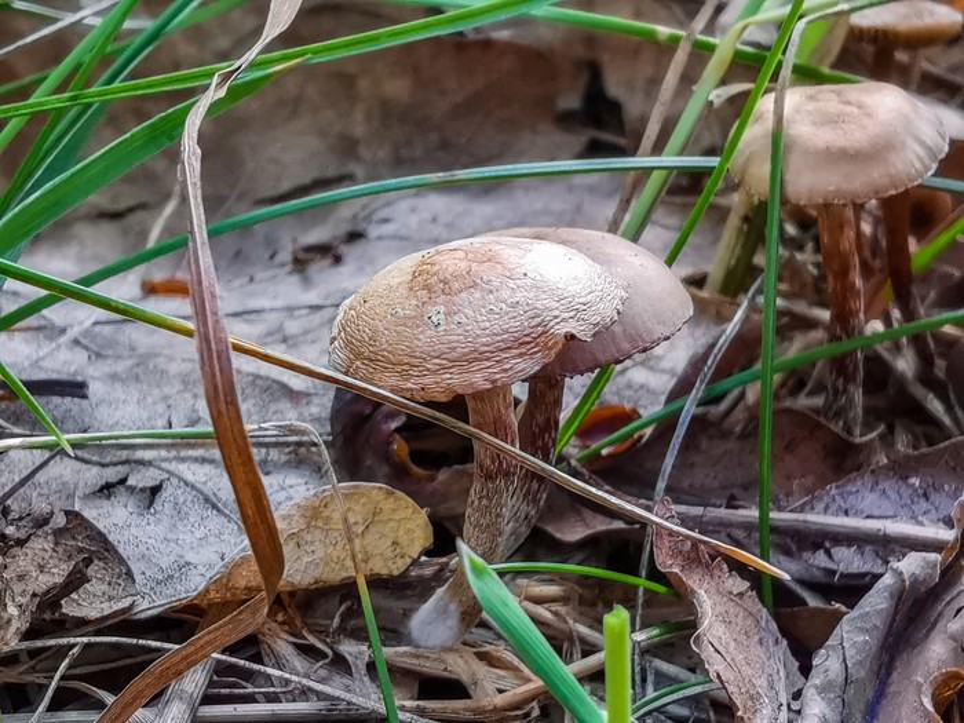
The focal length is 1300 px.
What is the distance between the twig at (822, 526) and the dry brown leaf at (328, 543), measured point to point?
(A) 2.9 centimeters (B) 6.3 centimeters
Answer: B
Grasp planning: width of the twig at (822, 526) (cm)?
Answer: 0.3 centimeters
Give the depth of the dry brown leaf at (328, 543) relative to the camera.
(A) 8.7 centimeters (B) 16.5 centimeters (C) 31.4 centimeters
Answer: B
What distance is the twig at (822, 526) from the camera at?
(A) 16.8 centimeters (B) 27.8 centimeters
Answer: A
